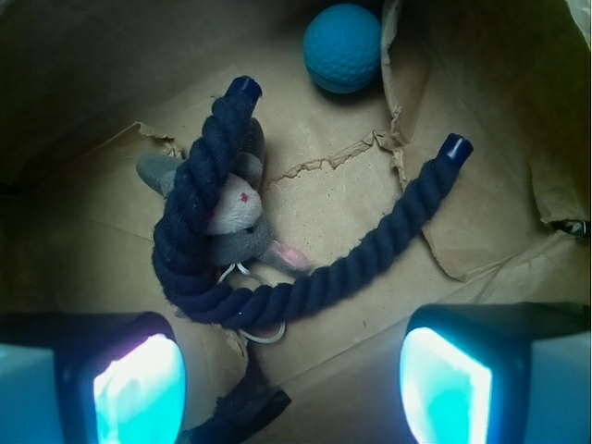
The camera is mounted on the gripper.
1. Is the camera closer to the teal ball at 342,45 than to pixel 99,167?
Yep.
